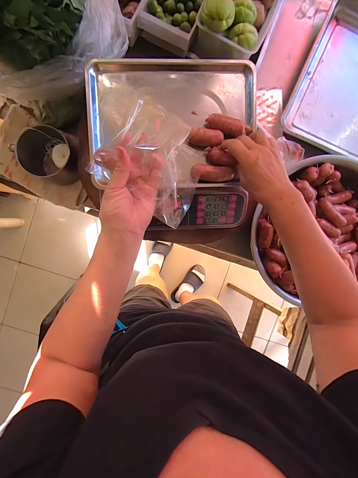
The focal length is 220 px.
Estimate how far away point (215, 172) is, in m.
0.415
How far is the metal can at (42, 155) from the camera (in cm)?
55.7
